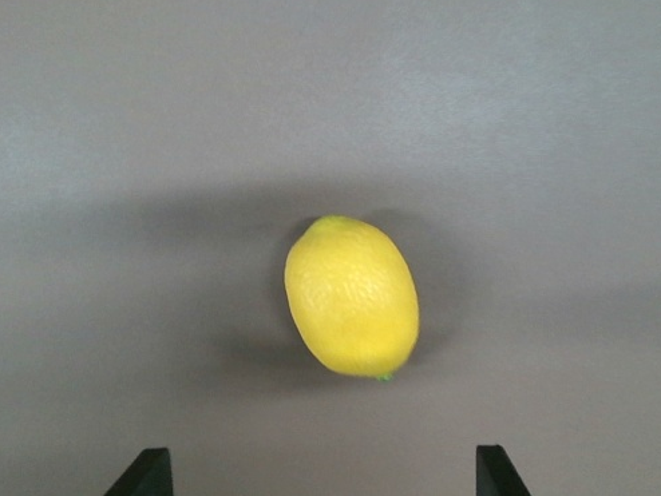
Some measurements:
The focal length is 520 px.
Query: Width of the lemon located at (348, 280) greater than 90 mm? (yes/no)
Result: no
